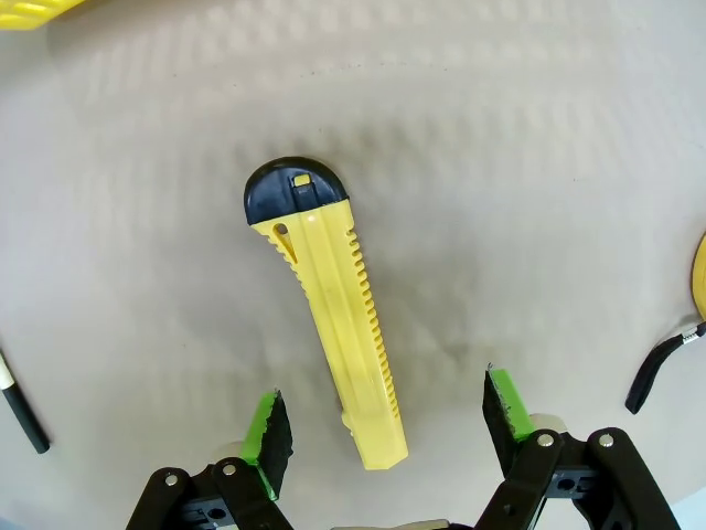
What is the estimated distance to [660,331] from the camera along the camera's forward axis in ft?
0.525

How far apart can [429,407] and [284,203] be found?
110mm

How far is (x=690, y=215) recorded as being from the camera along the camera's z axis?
0.144 meters

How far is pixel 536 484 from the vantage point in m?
0.078

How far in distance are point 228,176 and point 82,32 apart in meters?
0.107

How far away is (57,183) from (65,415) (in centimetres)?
13.7

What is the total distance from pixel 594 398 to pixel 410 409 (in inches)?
3.81

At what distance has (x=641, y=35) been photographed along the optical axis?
0.124 m

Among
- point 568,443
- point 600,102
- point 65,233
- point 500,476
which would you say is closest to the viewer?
point 568,443

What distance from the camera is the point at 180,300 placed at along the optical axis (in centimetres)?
16.2

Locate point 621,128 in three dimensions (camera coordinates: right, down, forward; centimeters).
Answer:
(11.6, -6.0, 13.6)

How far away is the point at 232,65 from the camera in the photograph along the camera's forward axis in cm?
13.6

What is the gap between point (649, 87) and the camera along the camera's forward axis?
0.130 metres

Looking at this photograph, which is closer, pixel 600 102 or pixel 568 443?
pixel 568 443

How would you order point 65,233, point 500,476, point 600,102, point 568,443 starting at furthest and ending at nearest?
point 500,476, point 65,233, point 600,102, point 568,443

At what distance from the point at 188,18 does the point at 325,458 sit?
8.22 inches

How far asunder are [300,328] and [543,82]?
0.142m

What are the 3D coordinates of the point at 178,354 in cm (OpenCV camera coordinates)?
(-7.9, 3.9, 16.9)

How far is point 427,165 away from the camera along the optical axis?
145 millimetres

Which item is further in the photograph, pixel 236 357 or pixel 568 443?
pixel 236 357

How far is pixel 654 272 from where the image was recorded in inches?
5.99

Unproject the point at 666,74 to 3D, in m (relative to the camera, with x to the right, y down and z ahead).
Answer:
(0.148, -0.091, 0.127)
